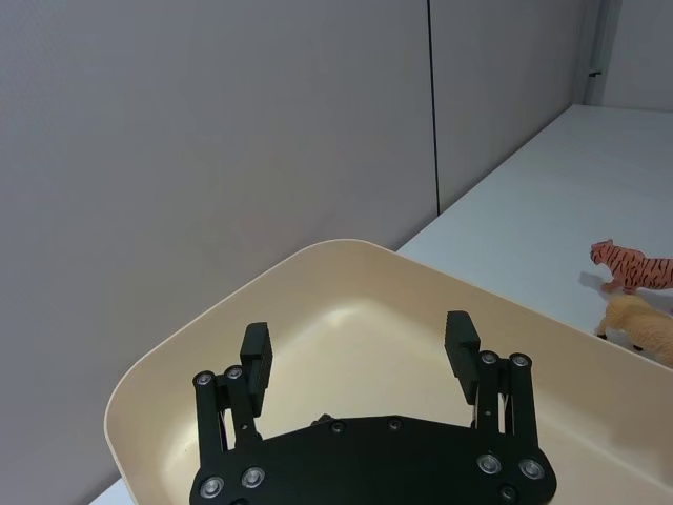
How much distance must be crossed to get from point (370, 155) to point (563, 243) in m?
0.249

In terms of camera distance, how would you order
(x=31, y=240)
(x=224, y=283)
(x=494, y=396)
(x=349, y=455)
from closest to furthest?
(x=349, y=455)
(x=494, y=396)
(x=31, y=240)
(x=224, y=283)

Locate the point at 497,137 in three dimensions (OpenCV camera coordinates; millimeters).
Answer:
(250, -180, 635)

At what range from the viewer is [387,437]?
11.8cm

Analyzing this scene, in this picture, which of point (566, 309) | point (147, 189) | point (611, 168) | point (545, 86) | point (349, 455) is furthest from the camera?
point (545, 86)

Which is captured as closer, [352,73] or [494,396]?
[494,396]

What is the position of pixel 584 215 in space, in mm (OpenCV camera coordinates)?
(312, -49, 515)

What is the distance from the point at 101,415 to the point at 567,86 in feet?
3.016

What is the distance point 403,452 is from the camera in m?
0.113

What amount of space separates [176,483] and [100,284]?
14.1 centimetres

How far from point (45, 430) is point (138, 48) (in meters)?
0.239

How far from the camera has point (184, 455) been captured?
0.291 metres

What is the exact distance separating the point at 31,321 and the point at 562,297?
1.406ft

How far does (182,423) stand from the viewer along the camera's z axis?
0.998 feet

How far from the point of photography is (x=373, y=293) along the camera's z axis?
0.396 metres

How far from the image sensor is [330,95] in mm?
344

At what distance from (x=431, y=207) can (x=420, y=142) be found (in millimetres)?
101

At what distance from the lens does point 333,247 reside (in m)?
0.380

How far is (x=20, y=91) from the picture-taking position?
0.637 ft

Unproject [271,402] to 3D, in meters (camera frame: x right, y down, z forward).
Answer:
(-0.050, 0.116, 0.325)

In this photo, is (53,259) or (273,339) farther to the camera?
(273,339)

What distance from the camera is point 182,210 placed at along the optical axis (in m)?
0.277

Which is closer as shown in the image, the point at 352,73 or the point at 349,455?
the point at 349,455
